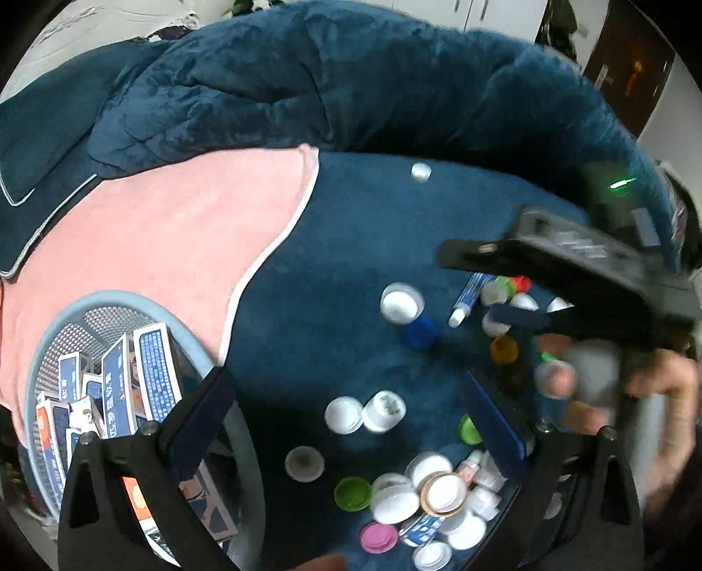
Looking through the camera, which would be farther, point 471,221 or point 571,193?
point 571,193

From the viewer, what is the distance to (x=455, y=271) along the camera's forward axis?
277 mm

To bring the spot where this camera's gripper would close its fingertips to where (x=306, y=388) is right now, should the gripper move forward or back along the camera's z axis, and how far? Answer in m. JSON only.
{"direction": "forward", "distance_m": 0.073}

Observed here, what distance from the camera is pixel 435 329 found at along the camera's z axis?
22.5 centimetres

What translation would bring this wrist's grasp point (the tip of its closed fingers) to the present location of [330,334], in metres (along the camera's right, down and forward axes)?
(-0.019, 0.001, 0.097)

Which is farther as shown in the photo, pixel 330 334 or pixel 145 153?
pixel 145 153

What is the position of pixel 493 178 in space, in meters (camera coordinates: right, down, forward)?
(0.239, -0.193, 0.381)

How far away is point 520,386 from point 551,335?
0.106 meters

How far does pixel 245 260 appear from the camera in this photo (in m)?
0.257

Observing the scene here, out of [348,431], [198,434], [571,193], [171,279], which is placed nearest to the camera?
[198,434]

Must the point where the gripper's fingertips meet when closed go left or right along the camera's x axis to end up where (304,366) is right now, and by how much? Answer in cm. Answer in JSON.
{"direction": "left", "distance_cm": 3.9}

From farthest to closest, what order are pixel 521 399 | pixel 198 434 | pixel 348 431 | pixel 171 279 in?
pixel 171 279 > pixel 521 399 > pixel 348 431 > pixel 198 434

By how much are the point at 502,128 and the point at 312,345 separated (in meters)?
0.406

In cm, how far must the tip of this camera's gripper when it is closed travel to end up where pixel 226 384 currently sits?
6.1

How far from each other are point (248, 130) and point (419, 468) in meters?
0.487

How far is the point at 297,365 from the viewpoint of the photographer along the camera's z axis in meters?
0.211

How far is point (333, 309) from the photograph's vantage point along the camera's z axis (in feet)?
0.789

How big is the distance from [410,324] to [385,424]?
0.088m

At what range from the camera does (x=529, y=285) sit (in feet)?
0.883

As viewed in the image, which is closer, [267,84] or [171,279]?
[171,279]

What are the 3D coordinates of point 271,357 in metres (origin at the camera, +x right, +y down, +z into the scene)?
(-0.067, 0.054, 0.213)

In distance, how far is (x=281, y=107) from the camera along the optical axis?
1.104 ft

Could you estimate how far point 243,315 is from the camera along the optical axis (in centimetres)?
22.8

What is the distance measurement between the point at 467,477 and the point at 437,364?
0.103 m

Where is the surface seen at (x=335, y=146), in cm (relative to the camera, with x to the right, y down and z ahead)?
(-2.6, -22.6, 37.3)

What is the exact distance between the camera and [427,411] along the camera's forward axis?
0.653 ft

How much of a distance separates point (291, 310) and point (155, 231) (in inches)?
8.74
